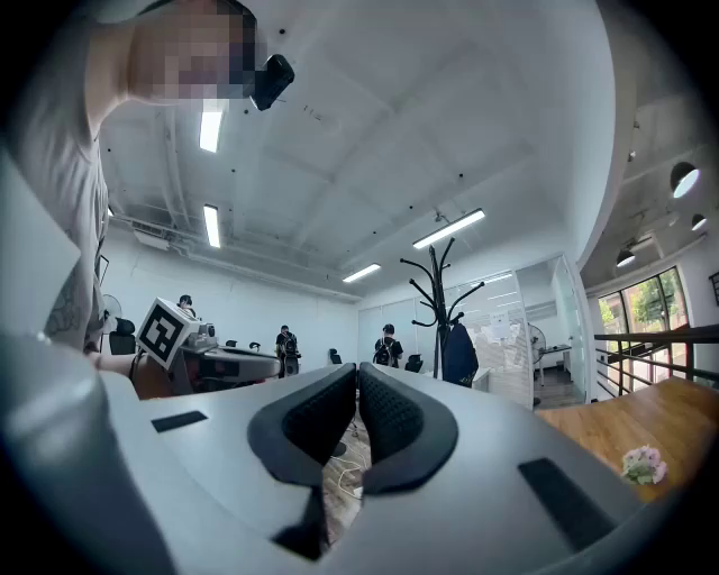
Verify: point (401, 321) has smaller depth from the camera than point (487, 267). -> No
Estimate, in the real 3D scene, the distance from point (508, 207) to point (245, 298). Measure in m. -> 6.11
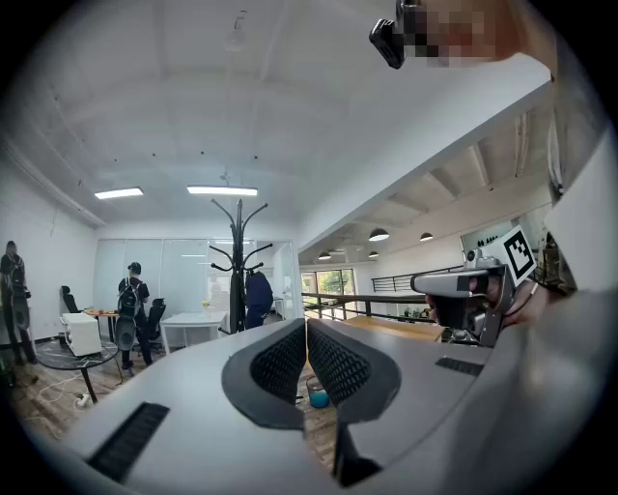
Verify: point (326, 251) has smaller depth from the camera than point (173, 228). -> No
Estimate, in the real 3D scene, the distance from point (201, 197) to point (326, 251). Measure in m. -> 4.92
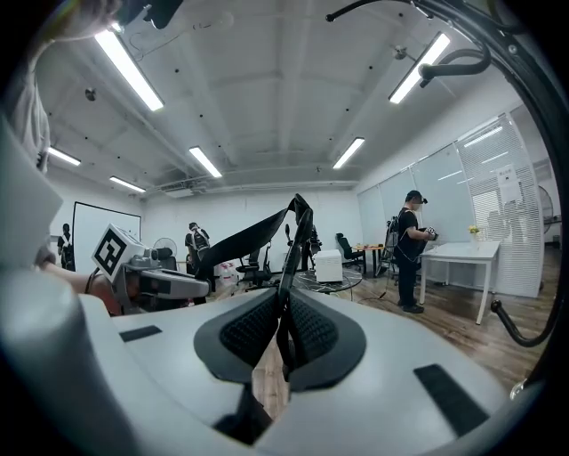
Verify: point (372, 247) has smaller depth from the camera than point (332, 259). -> No
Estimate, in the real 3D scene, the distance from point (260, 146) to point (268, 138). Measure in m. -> 0.37
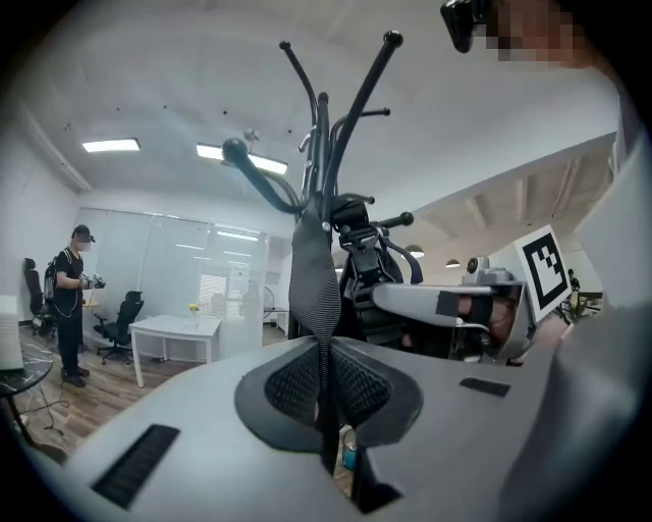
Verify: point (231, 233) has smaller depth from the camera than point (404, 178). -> No
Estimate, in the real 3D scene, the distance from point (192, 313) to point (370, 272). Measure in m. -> 2.23
